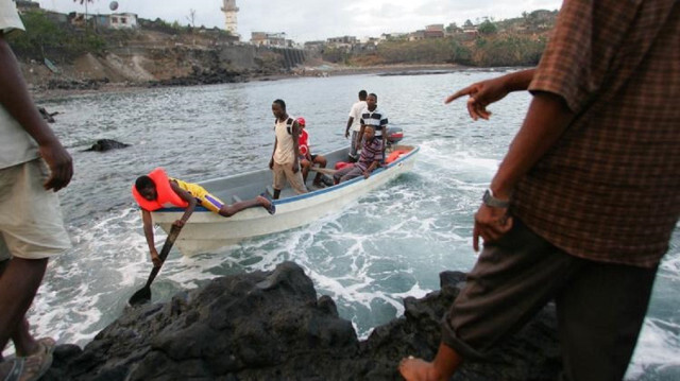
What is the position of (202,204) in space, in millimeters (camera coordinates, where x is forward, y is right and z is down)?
(6297, -2063, 207)

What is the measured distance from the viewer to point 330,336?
295 cm

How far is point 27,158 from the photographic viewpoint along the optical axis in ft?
7.10

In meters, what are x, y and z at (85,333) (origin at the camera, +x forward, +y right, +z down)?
(5.16, -3.13, 1.76)

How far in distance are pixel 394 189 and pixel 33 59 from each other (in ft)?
196

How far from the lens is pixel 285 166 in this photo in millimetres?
8109

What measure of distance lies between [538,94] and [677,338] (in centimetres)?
436

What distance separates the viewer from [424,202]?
31.6ft

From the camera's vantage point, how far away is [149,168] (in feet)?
47.4

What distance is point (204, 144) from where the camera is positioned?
19.1 meters

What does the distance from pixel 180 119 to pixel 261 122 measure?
6.07 metres

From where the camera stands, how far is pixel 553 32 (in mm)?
1414

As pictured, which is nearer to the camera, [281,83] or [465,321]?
[465,321]

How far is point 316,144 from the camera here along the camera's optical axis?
63.6ft

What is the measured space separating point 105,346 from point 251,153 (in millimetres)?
14052

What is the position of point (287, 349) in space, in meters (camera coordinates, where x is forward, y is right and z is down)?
(2.88, -0.36, 1.09)

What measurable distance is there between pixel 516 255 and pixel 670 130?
0.66 meters

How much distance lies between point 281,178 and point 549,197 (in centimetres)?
709

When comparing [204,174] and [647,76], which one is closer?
[647,76]

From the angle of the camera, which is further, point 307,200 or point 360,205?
point 360,205

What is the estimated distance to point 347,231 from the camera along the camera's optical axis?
8.06 meters

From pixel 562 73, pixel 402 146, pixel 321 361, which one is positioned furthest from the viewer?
pixel 402 146

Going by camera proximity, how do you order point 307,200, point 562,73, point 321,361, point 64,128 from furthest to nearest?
1. point 64,128
2. point 307,200
3. point 321,361
4. point 562,73
